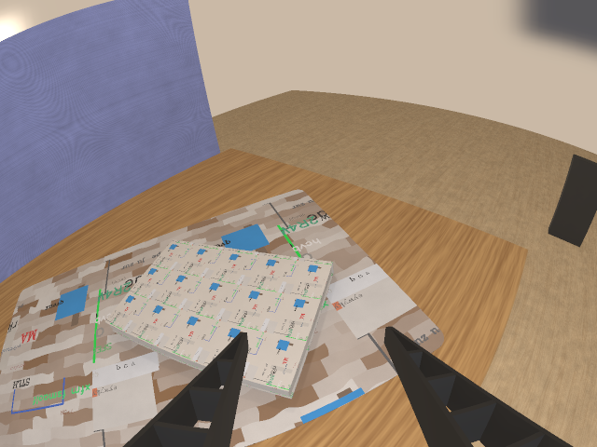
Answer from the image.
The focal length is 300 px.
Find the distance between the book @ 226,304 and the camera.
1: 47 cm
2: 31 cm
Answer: 2
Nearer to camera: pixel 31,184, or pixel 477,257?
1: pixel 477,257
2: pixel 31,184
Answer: 1
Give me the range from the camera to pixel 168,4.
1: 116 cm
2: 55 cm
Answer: 2
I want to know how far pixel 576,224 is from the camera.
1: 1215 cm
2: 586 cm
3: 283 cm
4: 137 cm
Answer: 4
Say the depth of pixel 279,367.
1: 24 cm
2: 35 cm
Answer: 1
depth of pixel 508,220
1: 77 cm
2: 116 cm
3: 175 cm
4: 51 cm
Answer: 3
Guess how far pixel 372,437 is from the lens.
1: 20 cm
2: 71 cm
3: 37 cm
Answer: 1
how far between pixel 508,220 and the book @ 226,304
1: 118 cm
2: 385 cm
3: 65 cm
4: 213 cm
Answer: 4
